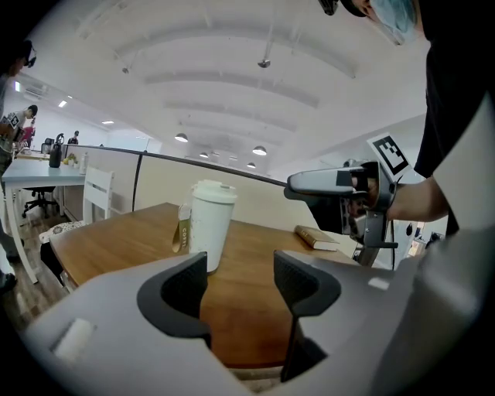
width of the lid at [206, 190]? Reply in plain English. Width-wise, the lid at [206, 190] comes in at 0.035 m.
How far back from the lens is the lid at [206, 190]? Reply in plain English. In this image, the depth of the lid at [206, 190] is roughly 0.188 m.
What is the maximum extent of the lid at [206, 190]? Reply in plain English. In real life, the lid at [206, 190] is about 0.079 m long.
